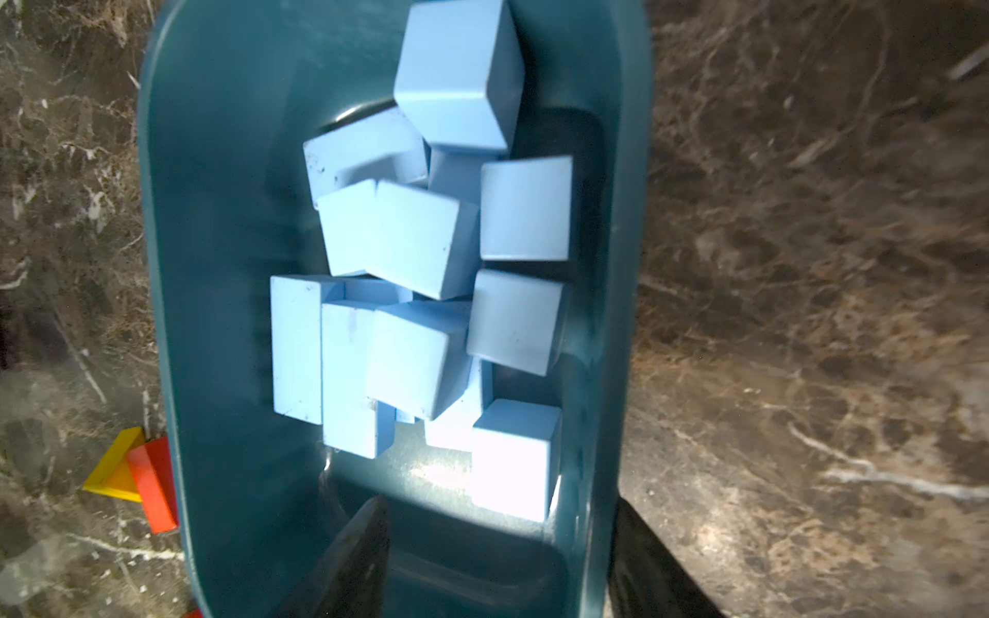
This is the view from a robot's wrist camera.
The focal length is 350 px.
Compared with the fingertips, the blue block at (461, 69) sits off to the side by 9 mm to the left.
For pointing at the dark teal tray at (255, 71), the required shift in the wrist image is up.
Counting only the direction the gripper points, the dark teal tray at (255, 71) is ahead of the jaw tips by 95 mm.
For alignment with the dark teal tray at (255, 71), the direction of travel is left.
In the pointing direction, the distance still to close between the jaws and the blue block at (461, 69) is 59 mm.
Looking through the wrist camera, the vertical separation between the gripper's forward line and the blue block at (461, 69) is 103 mm up.
